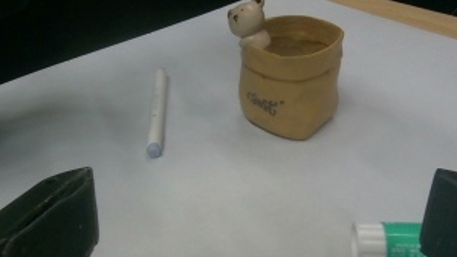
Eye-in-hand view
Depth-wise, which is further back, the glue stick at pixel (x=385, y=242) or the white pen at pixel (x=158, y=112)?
The white pen.
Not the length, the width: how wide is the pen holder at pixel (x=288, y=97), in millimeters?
76 mm.
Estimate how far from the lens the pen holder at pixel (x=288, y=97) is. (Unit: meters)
0.249 m.
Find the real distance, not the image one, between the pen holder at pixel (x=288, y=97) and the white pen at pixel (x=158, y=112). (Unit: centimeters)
13.5 cm.
